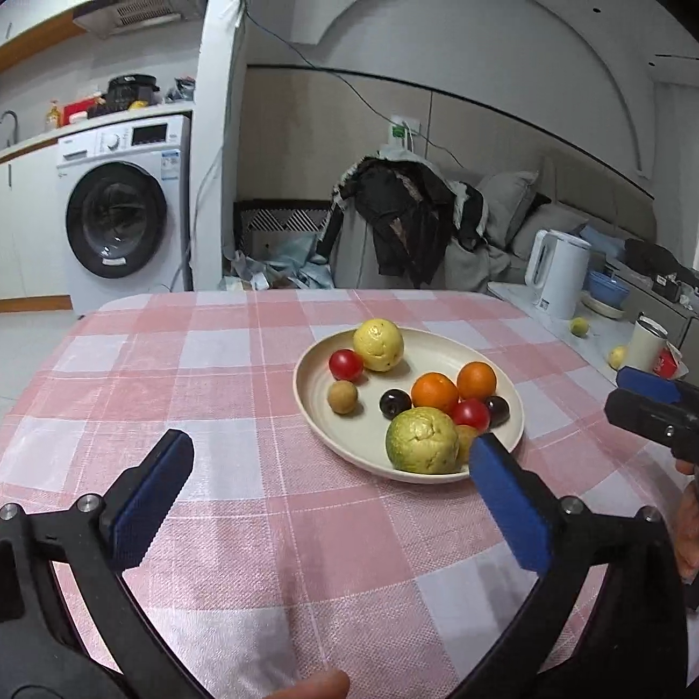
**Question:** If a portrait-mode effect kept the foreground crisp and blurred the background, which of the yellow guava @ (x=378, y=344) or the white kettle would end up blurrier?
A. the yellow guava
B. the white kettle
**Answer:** B.

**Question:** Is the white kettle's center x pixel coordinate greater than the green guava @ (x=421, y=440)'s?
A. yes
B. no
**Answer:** A.

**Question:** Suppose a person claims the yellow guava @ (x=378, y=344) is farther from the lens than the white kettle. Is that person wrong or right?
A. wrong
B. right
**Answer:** A.

